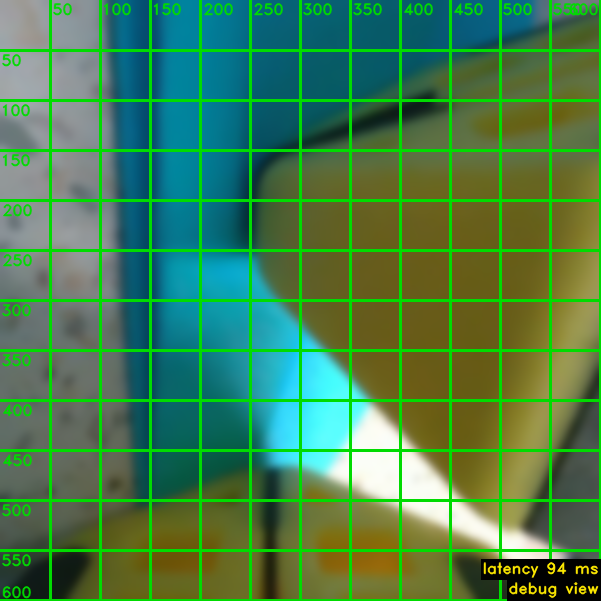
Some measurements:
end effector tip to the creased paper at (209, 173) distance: 2.2in
